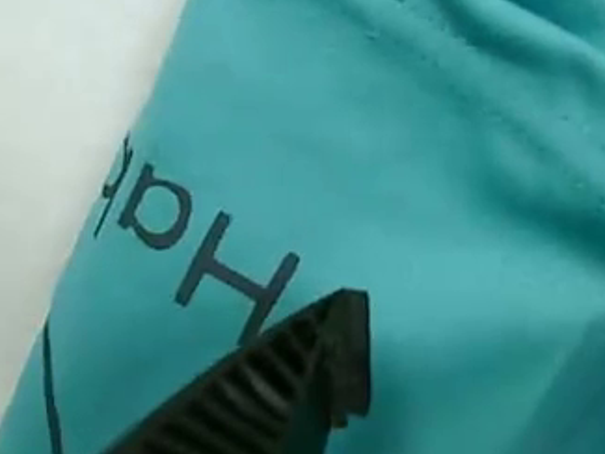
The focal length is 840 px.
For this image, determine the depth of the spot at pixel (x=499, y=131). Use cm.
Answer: 14.7
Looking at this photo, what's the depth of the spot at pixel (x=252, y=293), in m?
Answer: 0.162
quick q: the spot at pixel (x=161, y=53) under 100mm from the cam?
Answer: No
